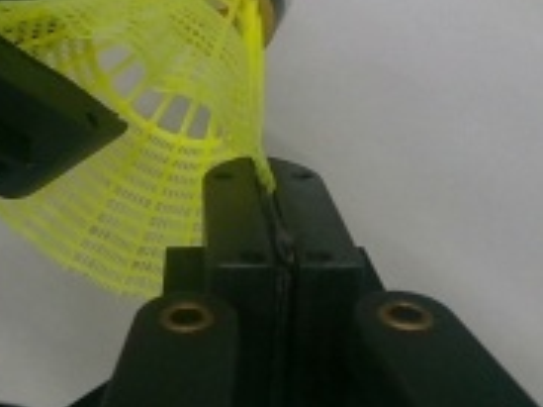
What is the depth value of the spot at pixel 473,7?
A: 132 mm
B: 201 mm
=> B
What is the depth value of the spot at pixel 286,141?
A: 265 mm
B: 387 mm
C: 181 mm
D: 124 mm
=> C
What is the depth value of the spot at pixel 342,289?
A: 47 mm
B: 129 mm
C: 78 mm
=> C
